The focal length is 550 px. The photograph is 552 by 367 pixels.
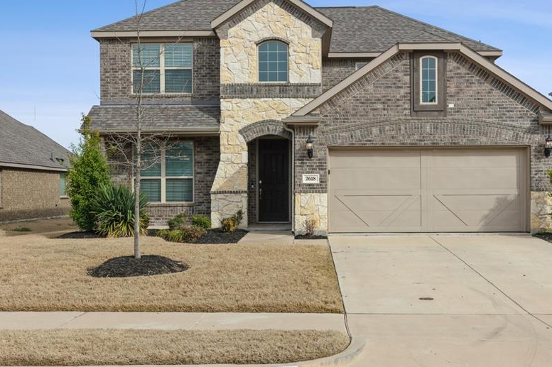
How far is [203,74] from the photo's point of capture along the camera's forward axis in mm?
17843

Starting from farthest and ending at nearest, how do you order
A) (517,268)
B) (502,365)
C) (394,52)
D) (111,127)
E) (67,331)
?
(111,127)
(394,52)
(517,268)
(67,331)
(502,365)

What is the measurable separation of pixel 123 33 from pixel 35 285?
1062cm

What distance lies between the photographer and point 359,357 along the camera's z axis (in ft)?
20.4

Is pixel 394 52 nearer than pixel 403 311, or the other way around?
pixel 403 311

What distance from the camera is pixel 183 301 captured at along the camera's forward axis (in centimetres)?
855

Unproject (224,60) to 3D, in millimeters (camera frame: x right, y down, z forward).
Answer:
(-1538, -3706, 16614)

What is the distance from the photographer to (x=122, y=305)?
840cm

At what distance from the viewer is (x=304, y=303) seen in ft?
27.5

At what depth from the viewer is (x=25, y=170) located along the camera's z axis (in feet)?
85.9

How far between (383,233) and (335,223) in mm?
1312

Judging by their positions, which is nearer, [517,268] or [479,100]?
[517,268]

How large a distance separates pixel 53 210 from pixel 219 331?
81.8ft

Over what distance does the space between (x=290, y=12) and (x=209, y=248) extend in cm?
776

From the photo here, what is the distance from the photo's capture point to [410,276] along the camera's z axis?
10.4 m

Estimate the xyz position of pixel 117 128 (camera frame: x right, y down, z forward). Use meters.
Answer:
(-4.82, -1.70, 17.03)

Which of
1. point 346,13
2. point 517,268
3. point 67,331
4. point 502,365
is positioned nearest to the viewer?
point 502,365

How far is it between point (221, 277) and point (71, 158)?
920 centimetres

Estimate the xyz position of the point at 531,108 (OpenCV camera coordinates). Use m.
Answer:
(6.86, -2.00, 14.54)

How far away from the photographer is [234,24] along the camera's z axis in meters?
16.6

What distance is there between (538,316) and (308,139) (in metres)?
7.99

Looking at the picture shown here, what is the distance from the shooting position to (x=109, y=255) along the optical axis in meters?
11.9
